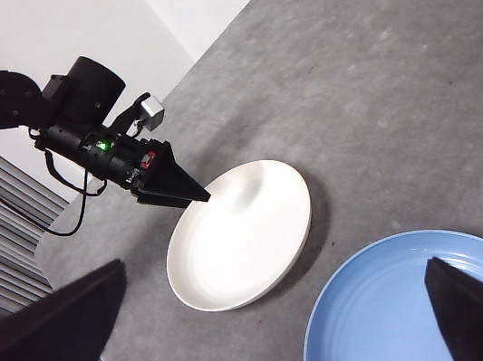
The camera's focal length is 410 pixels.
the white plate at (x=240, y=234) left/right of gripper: left
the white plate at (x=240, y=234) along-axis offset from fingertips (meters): 0.332
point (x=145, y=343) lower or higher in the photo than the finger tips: lower
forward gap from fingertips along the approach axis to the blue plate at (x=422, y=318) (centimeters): 16.8
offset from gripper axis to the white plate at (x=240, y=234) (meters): 0.043 left, 0.177 down
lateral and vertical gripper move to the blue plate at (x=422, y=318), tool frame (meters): 0.121 right, 0.163 down
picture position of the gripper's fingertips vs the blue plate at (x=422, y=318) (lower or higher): higher
